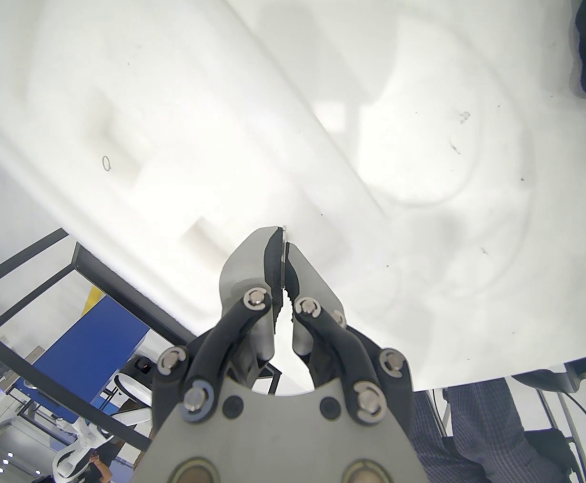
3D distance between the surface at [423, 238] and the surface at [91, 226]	26.4cm
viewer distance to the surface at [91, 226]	18.3cm
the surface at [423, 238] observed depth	15.6cm
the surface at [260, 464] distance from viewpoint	4.7cm
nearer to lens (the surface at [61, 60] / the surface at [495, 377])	the surface at [61, 60]
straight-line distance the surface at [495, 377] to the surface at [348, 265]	19.9cm
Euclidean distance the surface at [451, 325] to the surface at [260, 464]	20.4cm
